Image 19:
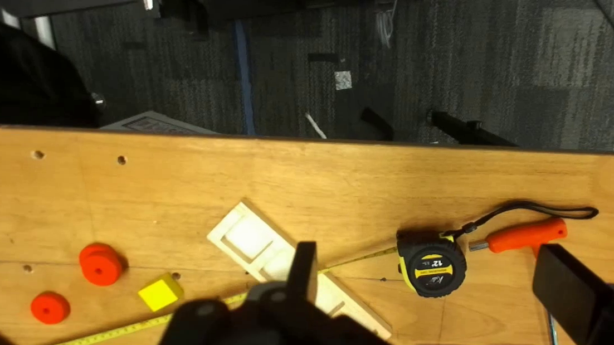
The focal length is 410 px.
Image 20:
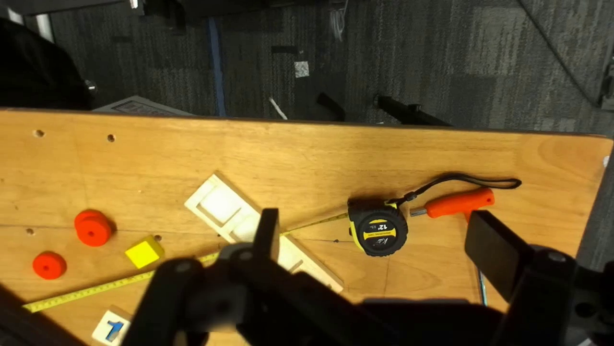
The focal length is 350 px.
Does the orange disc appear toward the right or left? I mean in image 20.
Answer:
left
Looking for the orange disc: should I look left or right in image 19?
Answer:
left
